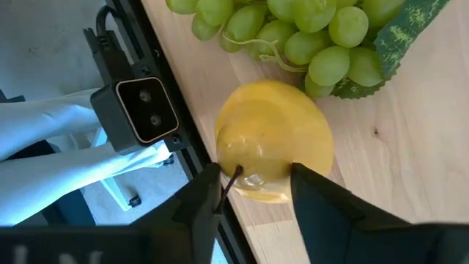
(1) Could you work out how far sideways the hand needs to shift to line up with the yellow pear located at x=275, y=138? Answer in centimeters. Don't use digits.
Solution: right one centimetre
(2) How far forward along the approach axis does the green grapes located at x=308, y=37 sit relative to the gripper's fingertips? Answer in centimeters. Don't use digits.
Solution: three centimetres
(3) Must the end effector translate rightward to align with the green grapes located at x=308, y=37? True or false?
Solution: true
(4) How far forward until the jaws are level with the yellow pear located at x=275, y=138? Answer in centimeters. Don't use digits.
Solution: one centimetre
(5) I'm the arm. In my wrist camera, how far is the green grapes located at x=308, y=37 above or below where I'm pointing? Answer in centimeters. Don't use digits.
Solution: up six centimetres
